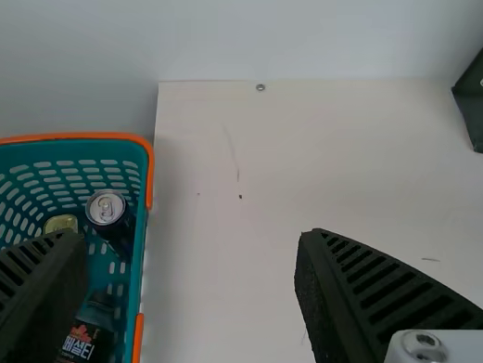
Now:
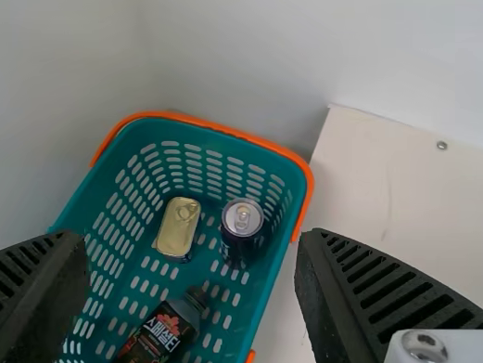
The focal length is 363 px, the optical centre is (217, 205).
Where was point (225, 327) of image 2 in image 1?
hidden
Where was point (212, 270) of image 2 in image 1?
[111, 272]
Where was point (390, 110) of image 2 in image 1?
[209, 73]
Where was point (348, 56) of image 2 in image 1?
[149, 36]
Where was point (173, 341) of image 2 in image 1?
[87, 348]
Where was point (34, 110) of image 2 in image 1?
out of view
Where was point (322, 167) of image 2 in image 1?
[166, 141]
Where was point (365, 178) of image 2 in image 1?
[206, 136]
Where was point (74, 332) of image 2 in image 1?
out of view
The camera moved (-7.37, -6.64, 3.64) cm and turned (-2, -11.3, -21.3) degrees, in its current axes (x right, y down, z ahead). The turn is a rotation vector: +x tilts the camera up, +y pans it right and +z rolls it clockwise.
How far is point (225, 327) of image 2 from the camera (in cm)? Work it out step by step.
Same point in image 1: hidden, so can't triangulate
Depth by eye ≈ 55.6 cm
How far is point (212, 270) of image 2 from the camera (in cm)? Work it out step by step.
Same point in image 1: (111, 272)
Lens distortion: small
Corrected for the turn = (111, 272) rotated by (2, 11.3, 21.3) degrees = (170, 228)
Shift in x = 170 − 212 = -42 px
Pixels from centre = 170 − 217 = -47 px
Depth = (focal length × move right − pixels from centre × move ahead) / shift = (363 × (-7.37) − (-47) × 3.64) / (-42) = (-2675.31 − (-171.08)) / (-42) = -2504.23 / (-42) = 59.6 cm
